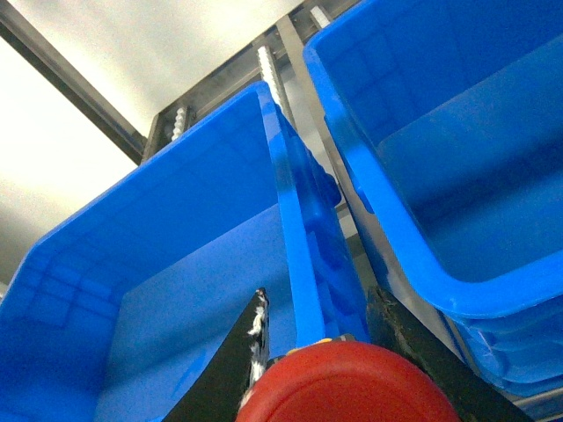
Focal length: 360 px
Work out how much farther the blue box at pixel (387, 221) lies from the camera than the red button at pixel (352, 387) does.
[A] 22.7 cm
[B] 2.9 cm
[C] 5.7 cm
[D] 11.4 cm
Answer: [D]
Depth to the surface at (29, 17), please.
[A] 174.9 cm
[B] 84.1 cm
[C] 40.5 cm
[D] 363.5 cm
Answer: [B]
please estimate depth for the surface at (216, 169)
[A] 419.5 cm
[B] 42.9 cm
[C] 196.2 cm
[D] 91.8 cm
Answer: [B]
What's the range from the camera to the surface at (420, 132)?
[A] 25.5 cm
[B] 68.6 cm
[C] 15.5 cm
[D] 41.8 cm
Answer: [D]
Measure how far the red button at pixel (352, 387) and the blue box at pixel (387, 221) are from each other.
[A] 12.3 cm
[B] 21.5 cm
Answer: [A]
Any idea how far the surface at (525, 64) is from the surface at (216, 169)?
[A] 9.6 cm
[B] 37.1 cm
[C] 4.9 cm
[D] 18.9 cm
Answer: [B]
